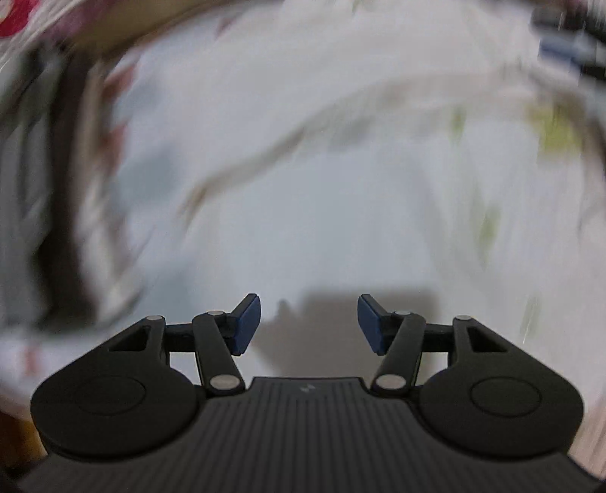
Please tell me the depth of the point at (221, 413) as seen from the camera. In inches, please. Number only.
2.0
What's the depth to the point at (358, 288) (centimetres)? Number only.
24.0
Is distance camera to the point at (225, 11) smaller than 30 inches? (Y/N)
Y
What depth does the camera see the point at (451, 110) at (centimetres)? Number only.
25.4
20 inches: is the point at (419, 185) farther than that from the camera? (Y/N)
N
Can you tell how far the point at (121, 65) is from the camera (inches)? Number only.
12.4
